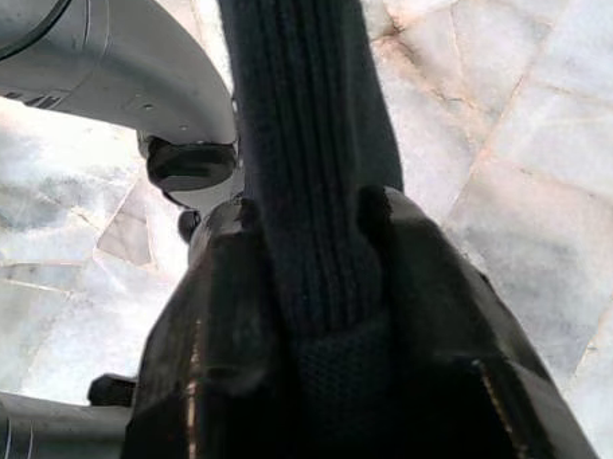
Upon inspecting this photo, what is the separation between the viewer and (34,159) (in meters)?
0.929

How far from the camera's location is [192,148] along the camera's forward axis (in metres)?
0.447

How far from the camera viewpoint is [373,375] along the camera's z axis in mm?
62

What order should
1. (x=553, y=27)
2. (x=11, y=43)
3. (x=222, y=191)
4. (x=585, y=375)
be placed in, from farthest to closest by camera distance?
(x=553, y=27)
(x=585, y=375)
(x=222, y=191)
(x=11, y=43)

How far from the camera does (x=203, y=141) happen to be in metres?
0.447

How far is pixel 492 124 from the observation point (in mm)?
861

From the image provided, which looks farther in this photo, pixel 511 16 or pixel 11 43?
pixel 511 16

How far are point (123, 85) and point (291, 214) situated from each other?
31.4 centimetres

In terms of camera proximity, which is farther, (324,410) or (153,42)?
(153,42)

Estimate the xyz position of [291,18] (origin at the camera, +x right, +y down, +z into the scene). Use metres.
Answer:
(-0.002, -0.024, 0.061)

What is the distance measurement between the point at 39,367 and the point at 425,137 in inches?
27.46

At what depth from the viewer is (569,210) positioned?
812 mm

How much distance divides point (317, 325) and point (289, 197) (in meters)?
0.015

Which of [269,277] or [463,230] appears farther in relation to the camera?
[463,230]

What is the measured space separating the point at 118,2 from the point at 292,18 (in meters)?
0.297

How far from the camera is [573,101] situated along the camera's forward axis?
2.820 feet

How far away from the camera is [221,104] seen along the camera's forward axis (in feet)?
1.416

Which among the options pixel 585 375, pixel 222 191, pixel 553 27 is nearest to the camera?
pixel 222 191

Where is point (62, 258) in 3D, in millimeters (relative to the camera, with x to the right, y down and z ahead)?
(-399, 47, 863)

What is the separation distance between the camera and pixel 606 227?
0.800 metres

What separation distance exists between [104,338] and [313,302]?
829mm

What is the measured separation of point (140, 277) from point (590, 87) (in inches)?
29.75

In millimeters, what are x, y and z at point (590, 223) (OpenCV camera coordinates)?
(407, -9, 804)
